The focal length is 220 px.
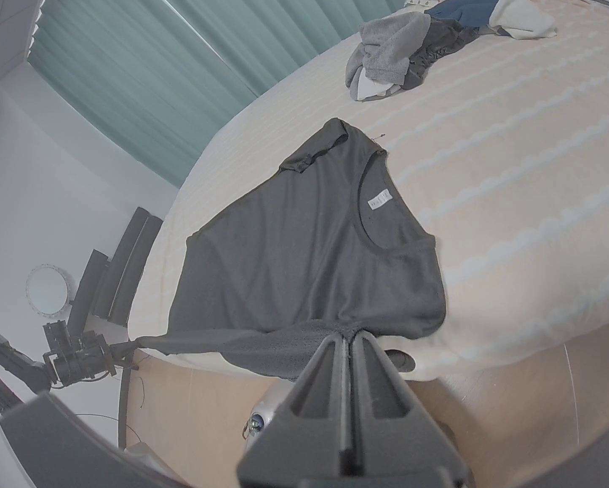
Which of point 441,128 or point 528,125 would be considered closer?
point 528,125

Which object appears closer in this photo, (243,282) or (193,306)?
(243,282)

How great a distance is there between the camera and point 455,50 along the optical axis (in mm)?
299

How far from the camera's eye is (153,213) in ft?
7.65

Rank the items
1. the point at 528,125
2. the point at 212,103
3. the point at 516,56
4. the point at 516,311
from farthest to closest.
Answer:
the point at 212,103 → the point at 516,56 → the point at 528,125 → the point at 516,311

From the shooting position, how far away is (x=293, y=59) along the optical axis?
1.28 m

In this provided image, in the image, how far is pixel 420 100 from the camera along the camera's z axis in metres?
0.31

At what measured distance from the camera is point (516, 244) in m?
0.14

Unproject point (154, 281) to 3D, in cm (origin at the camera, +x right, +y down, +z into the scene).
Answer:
(-58.8, 15.3, 78.6)

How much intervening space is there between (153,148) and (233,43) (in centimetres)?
147.2

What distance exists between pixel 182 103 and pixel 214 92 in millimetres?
351

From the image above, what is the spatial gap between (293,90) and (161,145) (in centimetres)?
195.8

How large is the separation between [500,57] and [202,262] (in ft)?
2.63

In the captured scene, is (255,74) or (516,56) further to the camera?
(255,74)

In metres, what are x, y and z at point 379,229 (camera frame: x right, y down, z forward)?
(0.091, -0.017, 0.255)

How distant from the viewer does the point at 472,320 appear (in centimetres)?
15.4

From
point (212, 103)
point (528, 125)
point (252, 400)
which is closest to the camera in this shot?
point (528, 125)

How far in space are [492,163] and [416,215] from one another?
0.377 ft

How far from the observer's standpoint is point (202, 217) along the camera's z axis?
2.320 ft

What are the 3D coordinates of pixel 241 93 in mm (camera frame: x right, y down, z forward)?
(-569, -1215, 1552)

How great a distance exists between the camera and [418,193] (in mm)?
240

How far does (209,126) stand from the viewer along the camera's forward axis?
1.84 metres

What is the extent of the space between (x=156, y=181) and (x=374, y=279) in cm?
297.5
